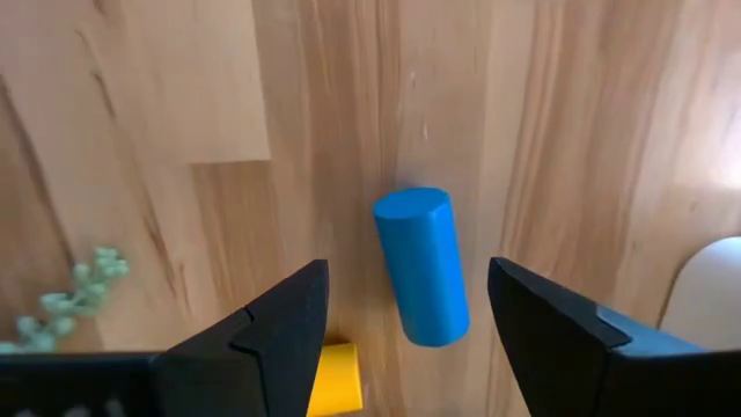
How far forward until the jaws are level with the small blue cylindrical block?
around 3.1 centimetres
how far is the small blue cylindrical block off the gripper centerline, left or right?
right 0.6 centimetres
